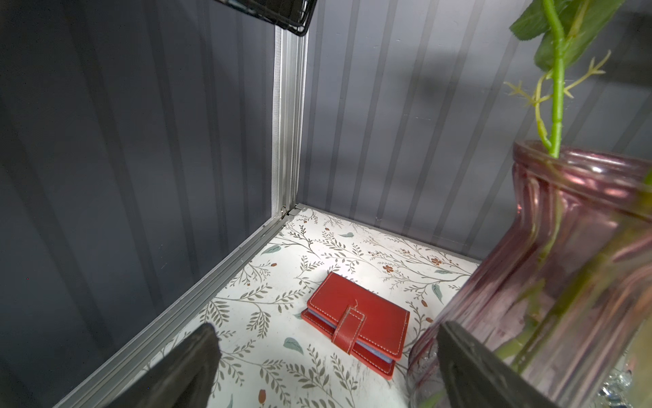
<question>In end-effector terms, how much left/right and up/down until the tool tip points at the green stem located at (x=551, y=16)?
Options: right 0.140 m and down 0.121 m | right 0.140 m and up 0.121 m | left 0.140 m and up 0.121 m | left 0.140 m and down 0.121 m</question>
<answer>right 0.140 m and up 0.121 m</answer>
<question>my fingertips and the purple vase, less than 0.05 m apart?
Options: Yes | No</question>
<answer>No</answer>
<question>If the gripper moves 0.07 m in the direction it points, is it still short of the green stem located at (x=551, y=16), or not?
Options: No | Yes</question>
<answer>Yes</answer>
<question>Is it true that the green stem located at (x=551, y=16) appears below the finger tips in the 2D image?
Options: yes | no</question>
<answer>no</answer>
